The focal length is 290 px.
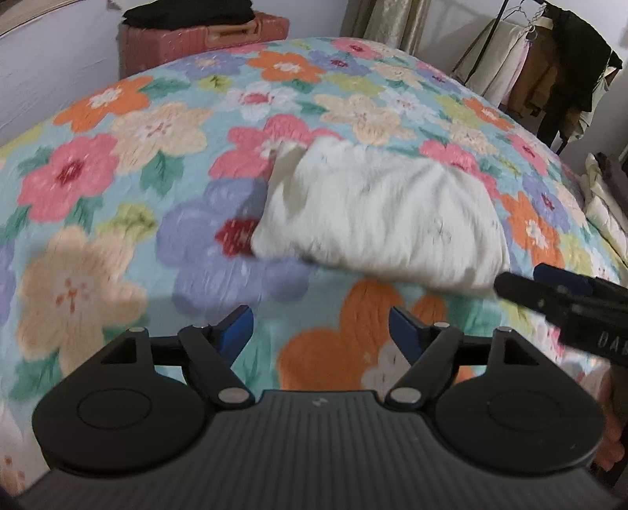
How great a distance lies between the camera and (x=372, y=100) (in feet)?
1.686

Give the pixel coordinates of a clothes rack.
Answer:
(550, 71)

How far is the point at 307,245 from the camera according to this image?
23.8cm

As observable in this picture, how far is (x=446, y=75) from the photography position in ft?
2.782

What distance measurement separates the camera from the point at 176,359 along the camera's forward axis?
0.287ft

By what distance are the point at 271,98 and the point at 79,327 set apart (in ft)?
1.365

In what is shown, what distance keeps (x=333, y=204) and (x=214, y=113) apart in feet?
0.881

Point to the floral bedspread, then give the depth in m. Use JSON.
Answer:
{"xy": [118, 165], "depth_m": 0.292}

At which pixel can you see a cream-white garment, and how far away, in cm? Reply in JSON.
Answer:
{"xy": [385, 220], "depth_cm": 25.0}

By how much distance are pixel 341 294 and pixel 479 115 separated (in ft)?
2.340

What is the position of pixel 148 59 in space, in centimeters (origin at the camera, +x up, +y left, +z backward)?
(42.7, 39.0, -49.5)

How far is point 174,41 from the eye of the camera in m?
0.472

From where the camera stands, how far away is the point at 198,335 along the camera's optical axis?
91mm

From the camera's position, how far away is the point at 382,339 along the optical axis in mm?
240

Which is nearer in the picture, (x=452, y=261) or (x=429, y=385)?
(x=429, y=385)

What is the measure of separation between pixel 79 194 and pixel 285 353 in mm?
295

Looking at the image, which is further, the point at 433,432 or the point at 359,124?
the point at 359,124

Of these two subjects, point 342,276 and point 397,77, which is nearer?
point 342,276

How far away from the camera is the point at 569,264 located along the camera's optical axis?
1.235 feet

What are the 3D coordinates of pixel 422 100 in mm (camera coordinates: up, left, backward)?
(332, -243, -594)
